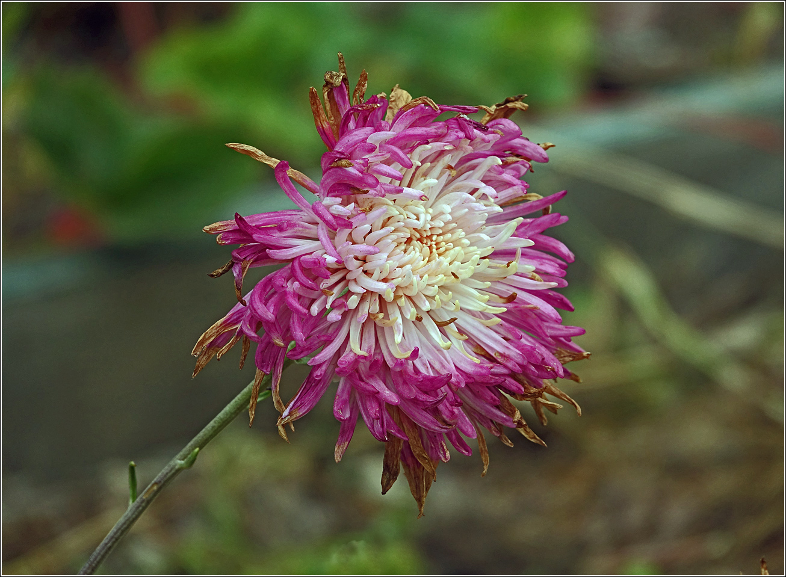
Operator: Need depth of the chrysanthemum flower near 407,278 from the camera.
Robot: approx. 175 mm
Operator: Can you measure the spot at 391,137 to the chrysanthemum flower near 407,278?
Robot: approx. 24 mm
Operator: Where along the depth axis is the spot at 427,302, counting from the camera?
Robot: approx. 180 mm
